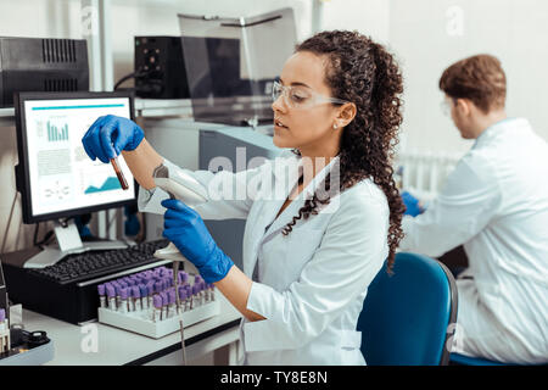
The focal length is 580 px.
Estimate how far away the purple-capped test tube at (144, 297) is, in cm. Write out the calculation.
Endpoints: (142, 284), (143, 309)
Physical size ~ 6.0 cm
Size in the image = sqrt((143 - 142)**2 + (309 - 284)**2) = 25 px
Depth = focal length * physical size / size in the image = 580 * 6.0 / 25 = 139.2 cm
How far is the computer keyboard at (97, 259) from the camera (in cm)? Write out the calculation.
Endpoints: (34, 272), (167, 243)
Physical size ~ 34.2 cm
Size in the image = sqrt((167 - 34)**2 + (272 - 243)**2) = 136 px
Depth = focal length * physical size / size in the image = 580 * 34.2 / 136 = 145.9 cm
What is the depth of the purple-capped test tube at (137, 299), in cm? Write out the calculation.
Endpoints: (136, 285), (137, 310)
Physical size ~ 5.9 cm
Size in the image = sqrt((137 - 136)**2 + (310 - 285)**2) = 25 px
Depth = focal length * physical size / size in the image = 580 * 5.9 / 25 = 136.9 cm
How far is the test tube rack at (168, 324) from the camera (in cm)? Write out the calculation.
Endpoints: (98, 320), (219, 313)
Physical size ~ 27.8 cm
Size in the image = sqrt((219 - 98)**2 + (320 - 313)**2) = 121 px
Depth = focal length * physical size / size in the image = 580 * 27.8 / 121 = 133.3 cm
